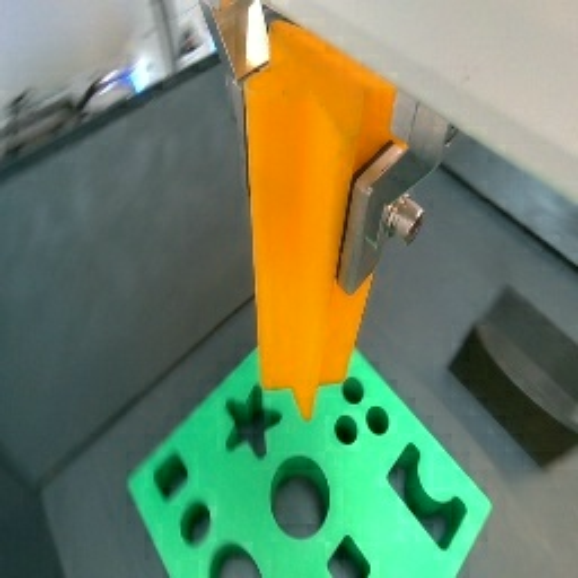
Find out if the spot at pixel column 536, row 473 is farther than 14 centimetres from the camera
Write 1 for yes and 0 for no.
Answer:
1
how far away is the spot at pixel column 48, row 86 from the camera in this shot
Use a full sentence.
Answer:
The z-distance from the camera to the spot at pixel column 48, row 86 is 73.3 centimetres.
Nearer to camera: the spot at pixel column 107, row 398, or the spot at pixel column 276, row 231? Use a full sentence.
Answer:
Of the spot at pixel column 107, row 398 and the spot at pixel column 276, row 231, the lower depth value goes to the spot at pixel column 276, row 231.
